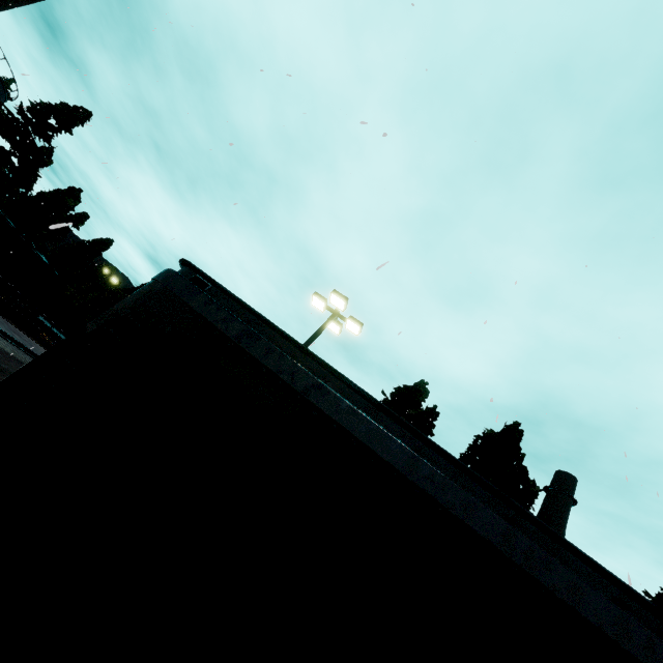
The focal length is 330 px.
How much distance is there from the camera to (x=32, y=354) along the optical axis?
76.3 ft

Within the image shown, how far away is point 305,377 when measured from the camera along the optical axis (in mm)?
1595

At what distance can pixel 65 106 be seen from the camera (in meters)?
31.0

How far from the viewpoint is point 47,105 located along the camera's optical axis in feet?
99.9

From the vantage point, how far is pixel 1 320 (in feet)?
78.3

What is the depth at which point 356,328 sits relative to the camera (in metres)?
13.2

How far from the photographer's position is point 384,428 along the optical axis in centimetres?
155

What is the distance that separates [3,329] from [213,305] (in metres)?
28.3

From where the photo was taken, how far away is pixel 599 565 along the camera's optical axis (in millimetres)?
1288

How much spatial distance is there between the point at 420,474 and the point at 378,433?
0.24 m

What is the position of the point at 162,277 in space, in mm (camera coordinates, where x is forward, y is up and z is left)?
(1844, 302, 942)

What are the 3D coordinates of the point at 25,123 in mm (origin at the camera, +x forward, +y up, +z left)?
(31047, 19453, 28670)

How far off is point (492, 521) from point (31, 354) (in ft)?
101

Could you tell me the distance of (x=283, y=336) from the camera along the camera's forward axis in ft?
5.74

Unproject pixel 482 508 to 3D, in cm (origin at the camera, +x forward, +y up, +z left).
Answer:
(136, -72, -62)
